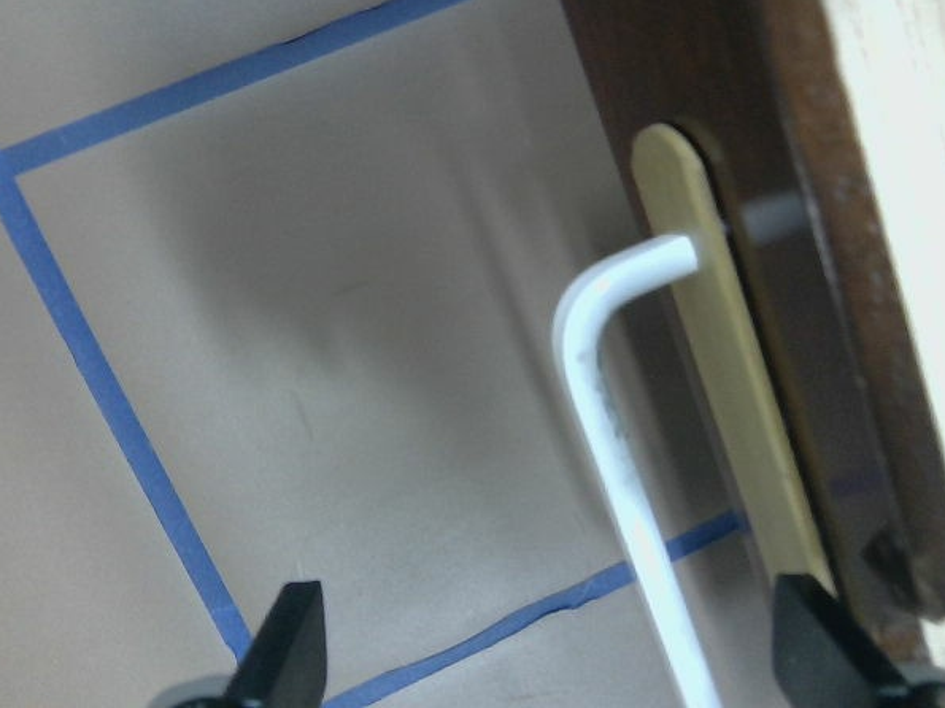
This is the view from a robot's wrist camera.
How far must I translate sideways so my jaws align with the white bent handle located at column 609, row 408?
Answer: 0.011 m right
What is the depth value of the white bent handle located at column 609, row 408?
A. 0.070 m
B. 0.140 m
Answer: B
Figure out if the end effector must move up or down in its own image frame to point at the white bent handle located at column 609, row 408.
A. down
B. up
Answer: B
